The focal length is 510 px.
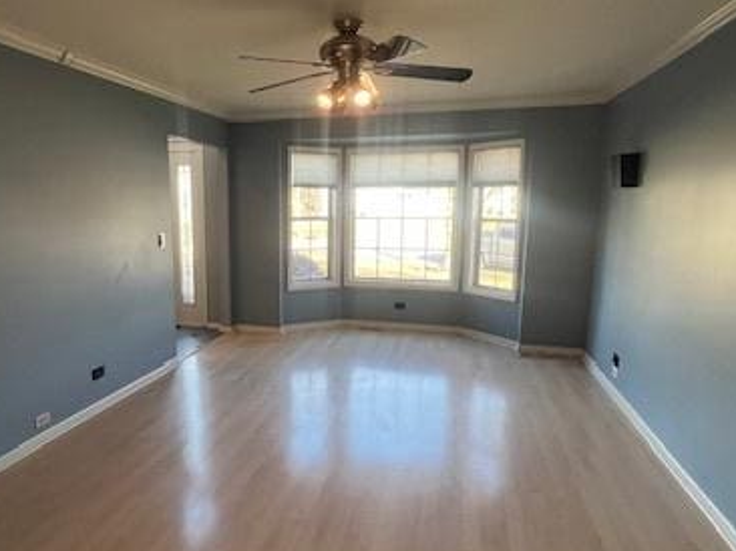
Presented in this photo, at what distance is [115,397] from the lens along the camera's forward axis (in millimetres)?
3625

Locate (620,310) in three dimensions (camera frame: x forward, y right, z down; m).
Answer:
(4.29, 1.89, 0.28)

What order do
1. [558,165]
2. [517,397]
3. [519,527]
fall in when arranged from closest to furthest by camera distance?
[519,527] < [517,397] < [558,165]

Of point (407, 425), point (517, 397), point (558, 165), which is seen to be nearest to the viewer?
point (407, 425)

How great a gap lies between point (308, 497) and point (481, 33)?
274 centimetres

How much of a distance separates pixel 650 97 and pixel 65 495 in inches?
176

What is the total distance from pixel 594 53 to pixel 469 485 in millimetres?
2856

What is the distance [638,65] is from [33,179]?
4112 millimetres

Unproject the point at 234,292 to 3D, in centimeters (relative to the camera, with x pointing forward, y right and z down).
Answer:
(583, -162, 21)

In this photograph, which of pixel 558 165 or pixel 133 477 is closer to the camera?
pixel 133 477

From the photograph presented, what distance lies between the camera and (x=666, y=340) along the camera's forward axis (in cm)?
340

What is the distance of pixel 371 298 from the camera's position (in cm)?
618

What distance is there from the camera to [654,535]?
2.56 meters

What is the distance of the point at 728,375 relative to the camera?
2684mm

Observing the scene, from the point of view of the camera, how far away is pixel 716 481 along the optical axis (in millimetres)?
2717

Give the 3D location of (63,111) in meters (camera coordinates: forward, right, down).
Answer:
(3.00, -1.94, -1.04)

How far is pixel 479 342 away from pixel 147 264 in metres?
3.55

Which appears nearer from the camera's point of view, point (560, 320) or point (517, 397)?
point (517, 397)

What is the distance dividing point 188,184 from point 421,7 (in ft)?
12.8

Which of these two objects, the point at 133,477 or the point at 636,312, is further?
the point at 636,312

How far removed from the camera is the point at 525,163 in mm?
5297

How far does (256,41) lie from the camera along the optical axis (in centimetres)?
296

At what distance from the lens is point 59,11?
238 centimetres
